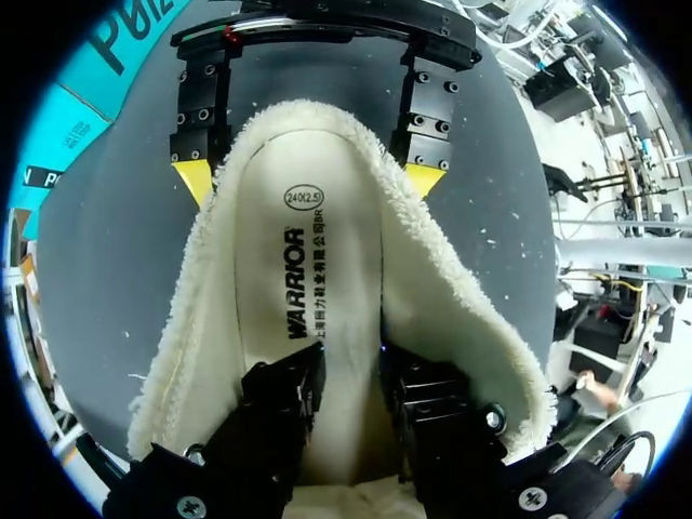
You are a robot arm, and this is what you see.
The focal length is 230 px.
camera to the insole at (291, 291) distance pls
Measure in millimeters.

Approx. 102 millimetres.

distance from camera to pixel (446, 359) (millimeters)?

Approx. 76 millimetres.

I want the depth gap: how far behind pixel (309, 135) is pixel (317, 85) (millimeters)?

Approx. 27 millimetres.

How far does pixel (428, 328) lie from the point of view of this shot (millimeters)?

Approx. 83 millimetres.

